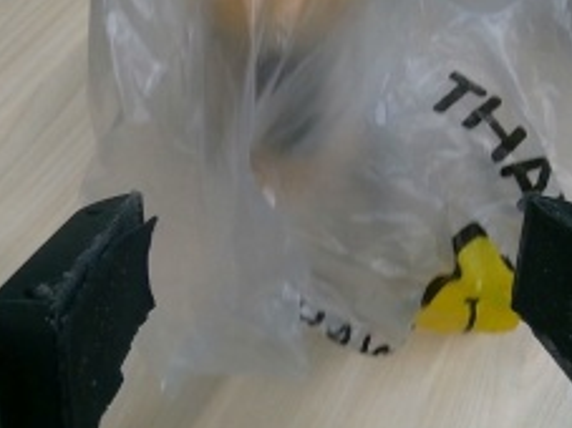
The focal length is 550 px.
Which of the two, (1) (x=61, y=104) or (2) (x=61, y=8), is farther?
(2) (x=61, y=8)

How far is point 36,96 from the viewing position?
0.314 meters

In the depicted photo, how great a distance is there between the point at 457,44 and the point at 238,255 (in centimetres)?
14.6

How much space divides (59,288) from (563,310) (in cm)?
7.6

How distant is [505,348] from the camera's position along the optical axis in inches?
10.38

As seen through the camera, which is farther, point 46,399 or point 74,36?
point 74,36

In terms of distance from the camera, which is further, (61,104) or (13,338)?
(61,104)

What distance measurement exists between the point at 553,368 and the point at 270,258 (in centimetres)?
16.0

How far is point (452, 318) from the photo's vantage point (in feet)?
0.703

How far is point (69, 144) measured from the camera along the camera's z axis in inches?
11.85

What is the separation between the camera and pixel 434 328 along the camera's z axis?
220 millimetres

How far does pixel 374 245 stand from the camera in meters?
0.200

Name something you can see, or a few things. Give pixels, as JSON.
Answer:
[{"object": "bag", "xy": [318, 144]}]

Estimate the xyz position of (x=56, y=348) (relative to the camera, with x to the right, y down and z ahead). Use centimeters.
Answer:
(-2.8, 1.6, 6.7)

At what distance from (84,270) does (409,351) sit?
0.214 metres

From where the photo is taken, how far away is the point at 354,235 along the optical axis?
200 mm

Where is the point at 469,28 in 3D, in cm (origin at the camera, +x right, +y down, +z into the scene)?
(8.6, -8.7, 25.3)

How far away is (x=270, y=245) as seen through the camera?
189mm
